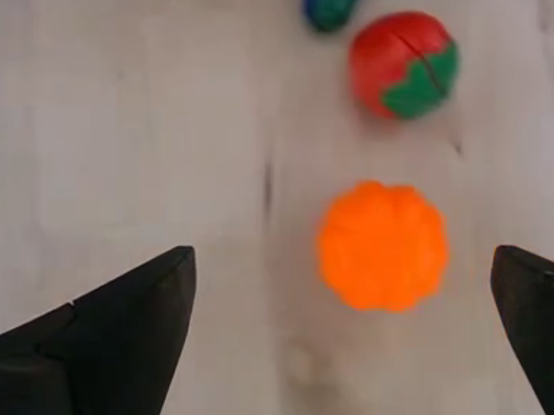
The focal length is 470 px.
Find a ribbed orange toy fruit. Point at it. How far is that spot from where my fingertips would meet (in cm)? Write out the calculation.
Where the fingertips would meet: at (332, 267), depth ≈ 11.0 cm
Ribbed orange toy fruit: at (382, 245), depth ≈ 17.0 cm
Forward = object depth - fingertip depth = 17.0 - 11.0 = 6.0 cm
Right of the fingertips ≈ 2.4 cm
Down from the fingertips ≈ 0.3 cm
Straight-line distance = sqrt(forward^2 + right^2 + down^2) = sqrt(6.0^2 + 2.4^2 + 0.3^2) = 6.5 cm
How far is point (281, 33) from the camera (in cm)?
21.3
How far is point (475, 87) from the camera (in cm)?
21.8
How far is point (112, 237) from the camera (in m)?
0.196
